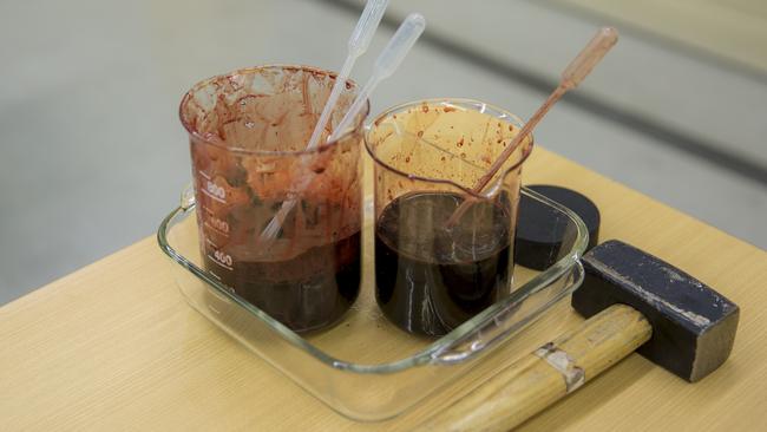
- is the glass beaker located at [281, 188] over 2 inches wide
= yep
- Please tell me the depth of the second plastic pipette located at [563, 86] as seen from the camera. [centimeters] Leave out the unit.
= 81.4
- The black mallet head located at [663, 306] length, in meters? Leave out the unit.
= 0.104
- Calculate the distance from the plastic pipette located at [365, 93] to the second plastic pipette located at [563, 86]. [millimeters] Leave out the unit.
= 113
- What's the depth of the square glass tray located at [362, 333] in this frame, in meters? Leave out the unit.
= 0.899
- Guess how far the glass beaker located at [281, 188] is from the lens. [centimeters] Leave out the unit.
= 84.3
